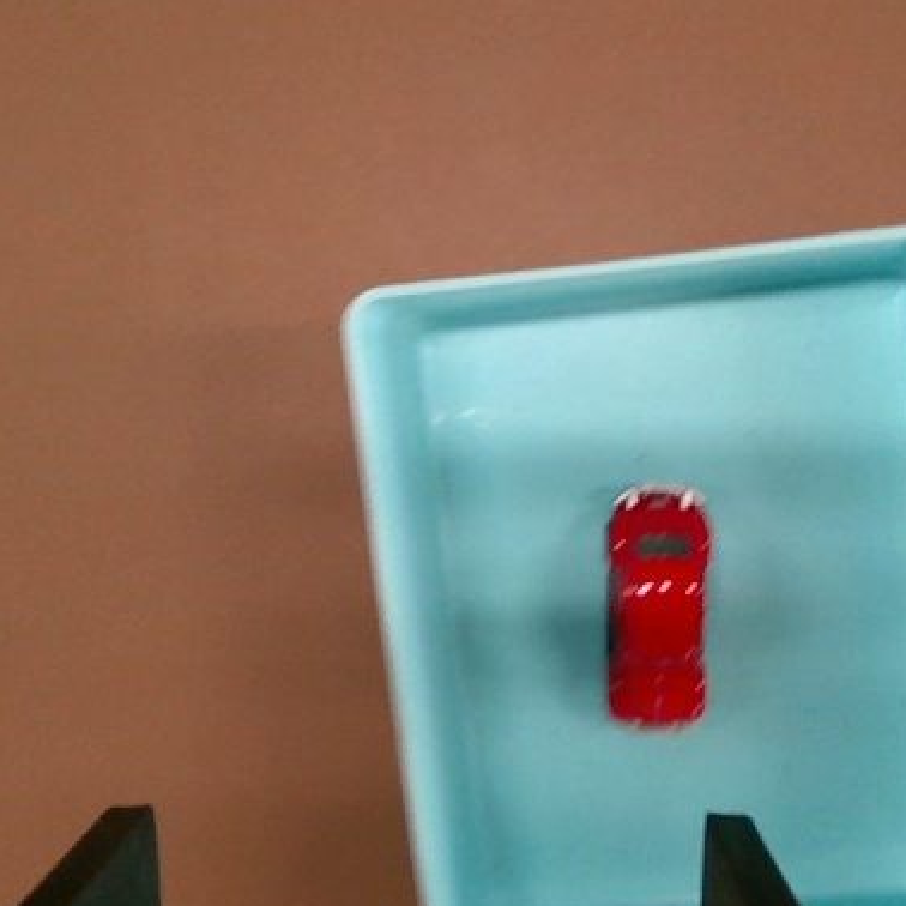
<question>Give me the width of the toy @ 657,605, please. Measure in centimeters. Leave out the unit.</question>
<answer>4.2</answer>
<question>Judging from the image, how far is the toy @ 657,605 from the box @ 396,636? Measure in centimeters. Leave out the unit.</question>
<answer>12.0</answer>
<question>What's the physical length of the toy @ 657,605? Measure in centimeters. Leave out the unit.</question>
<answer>10.8</answer>
